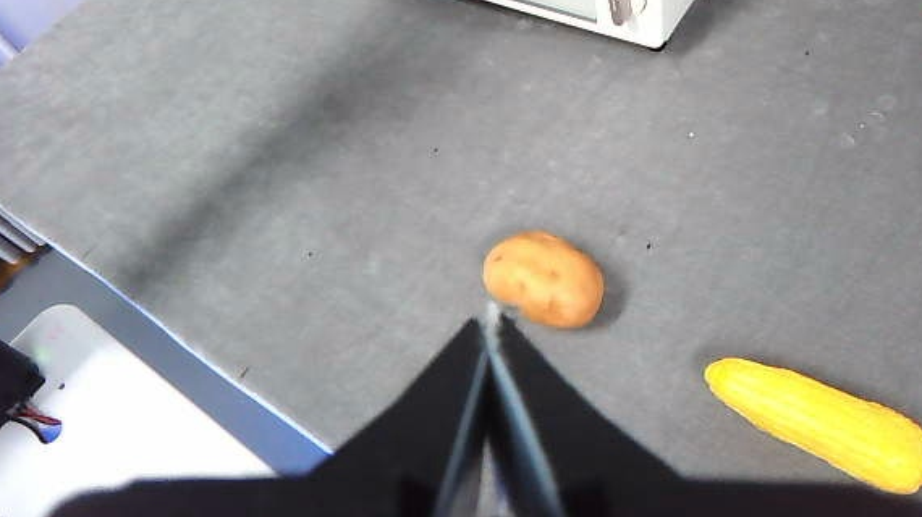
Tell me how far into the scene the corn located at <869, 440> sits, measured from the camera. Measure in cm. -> 42.4 centimetres.
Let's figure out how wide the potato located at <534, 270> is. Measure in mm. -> Approximately 60 millimetres.
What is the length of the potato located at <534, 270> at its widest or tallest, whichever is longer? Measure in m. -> About 0.087 metres, I think.
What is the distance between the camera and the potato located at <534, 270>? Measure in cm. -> 50.9 centimetres, roughly.
